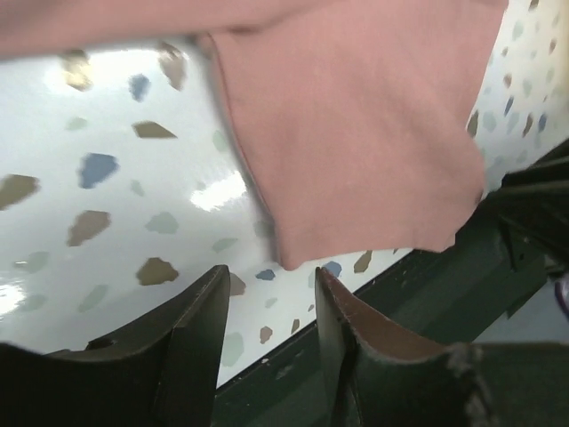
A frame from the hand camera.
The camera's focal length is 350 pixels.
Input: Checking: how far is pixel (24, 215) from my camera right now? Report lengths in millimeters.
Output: 145 millimeters
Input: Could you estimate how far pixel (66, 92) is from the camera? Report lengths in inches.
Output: 5.7 inches
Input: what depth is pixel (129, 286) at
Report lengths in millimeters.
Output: 170 millimeters
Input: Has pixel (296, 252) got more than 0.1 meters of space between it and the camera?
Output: Yes
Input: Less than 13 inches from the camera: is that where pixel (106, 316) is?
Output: Yes
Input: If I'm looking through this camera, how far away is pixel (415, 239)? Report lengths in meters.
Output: 0.253 meters
